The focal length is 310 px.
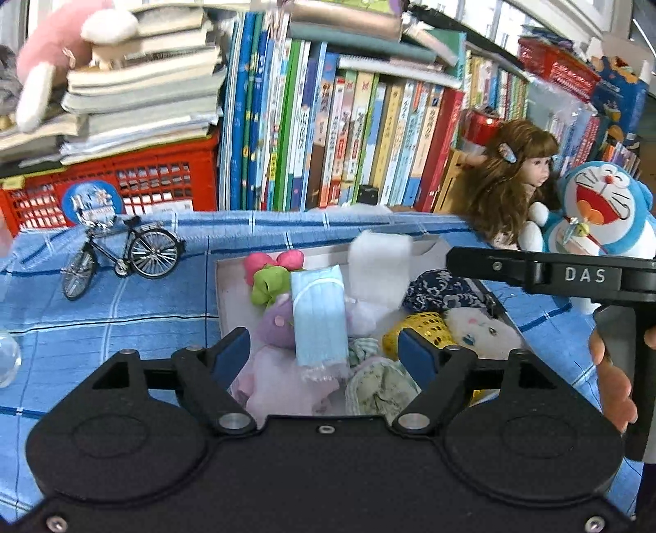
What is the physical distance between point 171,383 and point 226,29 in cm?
37.7

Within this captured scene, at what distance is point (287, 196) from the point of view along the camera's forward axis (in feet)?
1.529

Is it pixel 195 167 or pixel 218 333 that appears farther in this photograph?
pixel 195 167

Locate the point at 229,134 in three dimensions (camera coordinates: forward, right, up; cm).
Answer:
(35.8, -12.4, 16.0)

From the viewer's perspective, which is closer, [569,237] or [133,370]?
[133,370]

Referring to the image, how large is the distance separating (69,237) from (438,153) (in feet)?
1.940

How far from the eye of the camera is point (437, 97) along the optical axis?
0.421 m

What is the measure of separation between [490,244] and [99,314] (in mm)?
580

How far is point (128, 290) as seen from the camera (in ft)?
0.994

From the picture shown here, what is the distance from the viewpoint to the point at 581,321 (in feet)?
1.183

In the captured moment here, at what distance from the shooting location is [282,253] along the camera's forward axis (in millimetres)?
330

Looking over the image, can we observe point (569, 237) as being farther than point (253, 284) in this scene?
Yes

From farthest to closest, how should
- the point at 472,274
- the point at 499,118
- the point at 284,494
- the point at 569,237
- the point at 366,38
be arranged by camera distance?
the point at 499,118 > the point at 569,237 > the point at 366,38 > the point at 472,274 > the point at 284,494

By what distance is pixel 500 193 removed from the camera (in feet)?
1.435

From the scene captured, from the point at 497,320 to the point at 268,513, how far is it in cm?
32.3

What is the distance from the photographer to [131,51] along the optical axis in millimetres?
247

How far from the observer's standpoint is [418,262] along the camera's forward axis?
403mm

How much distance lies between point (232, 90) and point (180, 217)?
0.178 meters

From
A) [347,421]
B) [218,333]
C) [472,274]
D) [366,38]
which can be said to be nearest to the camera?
[347,421]

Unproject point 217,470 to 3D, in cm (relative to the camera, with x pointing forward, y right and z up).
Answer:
(4.4, -2.0, -3.9)

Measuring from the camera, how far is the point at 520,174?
0.417 m

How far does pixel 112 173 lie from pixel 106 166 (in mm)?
16

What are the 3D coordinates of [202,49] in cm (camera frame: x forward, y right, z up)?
(26.6, -14.0, 23.6)
